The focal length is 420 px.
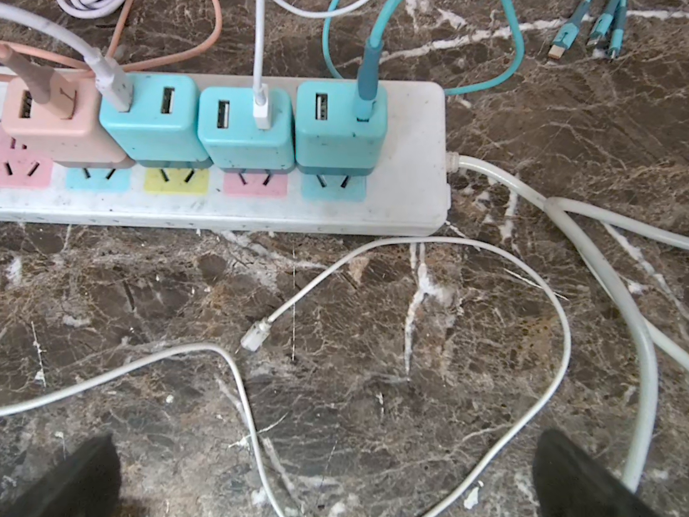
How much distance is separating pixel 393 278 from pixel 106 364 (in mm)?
168

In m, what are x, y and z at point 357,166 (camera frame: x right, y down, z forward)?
(0.006, -0.043, 0.202)

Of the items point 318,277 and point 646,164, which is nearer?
point 318,277

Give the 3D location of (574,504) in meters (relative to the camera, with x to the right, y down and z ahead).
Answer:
(0.043, 0.043, 0.085)

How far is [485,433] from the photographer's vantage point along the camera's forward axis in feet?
0.80

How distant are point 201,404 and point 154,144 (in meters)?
0.13

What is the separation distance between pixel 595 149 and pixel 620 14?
8.6 cm

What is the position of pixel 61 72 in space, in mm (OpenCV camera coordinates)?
(-122, -75, 169)

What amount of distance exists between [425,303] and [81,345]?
0.20m

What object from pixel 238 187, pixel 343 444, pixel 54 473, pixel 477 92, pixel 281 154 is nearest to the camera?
pixel 54 473

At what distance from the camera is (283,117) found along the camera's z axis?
0.17 metres

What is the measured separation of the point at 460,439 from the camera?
24.2cm

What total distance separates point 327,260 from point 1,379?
0.19m

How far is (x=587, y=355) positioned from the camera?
0.818 feet

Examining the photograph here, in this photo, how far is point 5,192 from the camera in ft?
0.69

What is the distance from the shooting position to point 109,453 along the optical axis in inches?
3.71

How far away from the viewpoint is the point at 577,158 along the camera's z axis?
26.0cm

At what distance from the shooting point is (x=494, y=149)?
0.26 meters

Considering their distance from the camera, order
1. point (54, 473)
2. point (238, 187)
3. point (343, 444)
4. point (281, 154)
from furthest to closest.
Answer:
point (343, 444), point (238, 187), point (281, 154), point (54, 473)

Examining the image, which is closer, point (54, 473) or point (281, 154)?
point (54, 473)

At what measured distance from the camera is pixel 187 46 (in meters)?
0.26

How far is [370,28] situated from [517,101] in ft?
0.34

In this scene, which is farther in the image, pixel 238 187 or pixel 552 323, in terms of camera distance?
pixel 552 323
